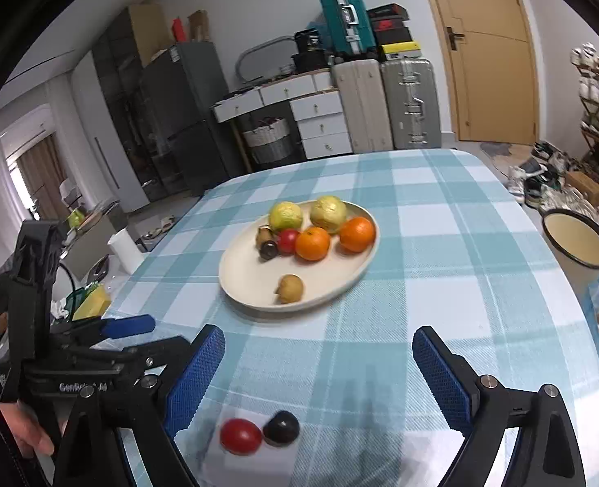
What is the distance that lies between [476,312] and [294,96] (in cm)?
176.0

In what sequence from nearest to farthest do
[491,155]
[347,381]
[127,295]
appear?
[347,381], [127,295], [491,155]

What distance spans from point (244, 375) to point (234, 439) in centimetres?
7.1

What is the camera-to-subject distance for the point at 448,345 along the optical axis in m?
0.165

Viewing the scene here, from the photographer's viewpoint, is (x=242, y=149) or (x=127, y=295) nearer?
(x=127, y=295)

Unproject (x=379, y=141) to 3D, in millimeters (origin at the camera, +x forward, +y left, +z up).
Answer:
(1576, -541, 713)

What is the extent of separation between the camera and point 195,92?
1.637 m

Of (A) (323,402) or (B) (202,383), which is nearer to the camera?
(B) (202,383)

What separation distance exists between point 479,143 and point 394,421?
91.58 inches

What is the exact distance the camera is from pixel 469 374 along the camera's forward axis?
0.209ft

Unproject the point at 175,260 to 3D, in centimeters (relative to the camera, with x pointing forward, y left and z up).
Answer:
(41.9, 22.8, -2.7)

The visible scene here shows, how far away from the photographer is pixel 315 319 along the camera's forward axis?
0.231 m

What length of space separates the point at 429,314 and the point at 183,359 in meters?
0.197

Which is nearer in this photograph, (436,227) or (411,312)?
(411,312)

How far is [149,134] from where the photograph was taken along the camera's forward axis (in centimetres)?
208.3

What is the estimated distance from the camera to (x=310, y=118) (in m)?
1.623

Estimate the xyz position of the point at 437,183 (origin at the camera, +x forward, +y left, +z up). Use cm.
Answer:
(37.2, -23.1, 10.6)

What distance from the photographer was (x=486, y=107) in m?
1.460

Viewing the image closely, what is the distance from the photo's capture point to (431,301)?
205 millimetres

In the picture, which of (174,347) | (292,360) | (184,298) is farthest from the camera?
(184,298)

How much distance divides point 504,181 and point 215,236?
5.119 feet

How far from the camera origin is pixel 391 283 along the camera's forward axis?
0.782ft

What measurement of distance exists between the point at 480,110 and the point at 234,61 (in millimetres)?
2217
